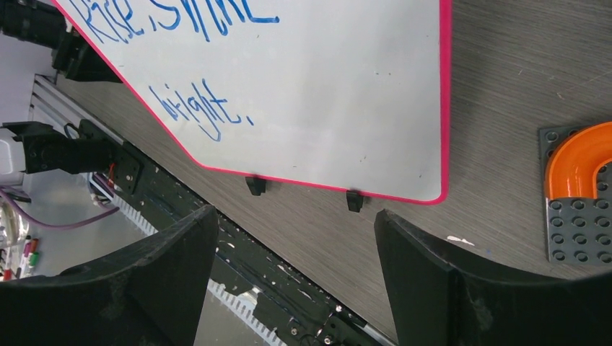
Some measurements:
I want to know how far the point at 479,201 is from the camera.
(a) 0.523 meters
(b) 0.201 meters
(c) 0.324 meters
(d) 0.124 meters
c

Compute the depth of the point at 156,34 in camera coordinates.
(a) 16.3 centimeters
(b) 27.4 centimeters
b

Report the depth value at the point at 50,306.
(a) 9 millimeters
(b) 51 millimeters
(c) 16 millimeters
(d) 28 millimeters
b

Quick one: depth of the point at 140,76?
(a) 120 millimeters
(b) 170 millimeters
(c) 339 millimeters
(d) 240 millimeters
c

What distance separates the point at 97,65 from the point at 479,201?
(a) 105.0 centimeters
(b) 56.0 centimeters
b

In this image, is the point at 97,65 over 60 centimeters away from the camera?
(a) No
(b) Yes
a

